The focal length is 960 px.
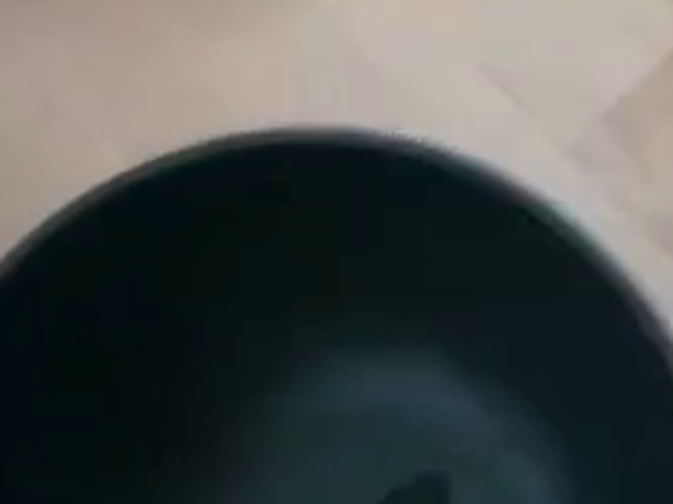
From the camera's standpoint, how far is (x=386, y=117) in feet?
0.826

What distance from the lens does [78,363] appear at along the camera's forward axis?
0.196 m

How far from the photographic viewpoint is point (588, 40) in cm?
23.9

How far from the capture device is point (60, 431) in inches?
7.73

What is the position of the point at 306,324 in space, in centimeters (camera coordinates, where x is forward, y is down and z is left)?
(20.7, 1.6, 0.5)

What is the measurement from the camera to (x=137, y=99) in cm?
27.9

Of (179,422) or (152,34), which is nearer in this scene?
(179,422)

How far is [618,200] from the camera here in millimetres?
225

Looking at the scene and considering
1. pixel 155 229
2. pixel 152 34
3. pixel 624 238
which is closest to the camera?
pixel 155 229

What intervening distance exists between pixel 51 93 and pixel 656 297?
0.175 m

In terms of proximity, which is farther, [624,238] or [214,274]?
[624,238]

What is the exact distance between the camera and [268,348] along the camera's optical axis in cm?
20.8

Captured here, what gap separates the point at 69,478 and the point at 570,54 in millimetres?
151

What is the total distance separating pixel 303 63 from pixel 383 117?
28mm

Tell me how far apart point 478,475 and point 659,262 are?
0.067m

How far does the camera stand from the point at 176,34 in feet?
0.920

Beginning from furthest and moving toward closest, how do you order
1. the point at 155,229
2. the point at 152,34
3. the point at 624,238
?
1. the point at 152,34
2. the point at 624,238
3. the point at 155,229

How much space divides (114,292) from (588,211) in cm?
10.8

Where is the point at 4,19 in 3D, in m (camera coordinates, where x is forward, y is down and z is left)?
(0.302, -0.064, 0.091)

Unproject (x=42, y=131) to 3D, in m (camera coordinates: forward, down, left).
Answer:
(0.286, -0.032, 0.077)

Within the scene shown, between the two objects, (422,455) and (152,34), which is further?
(152,34)

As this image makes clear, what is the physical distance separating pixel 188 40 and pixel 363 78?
0.052 meters

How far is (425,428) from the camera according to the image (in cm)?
20.4
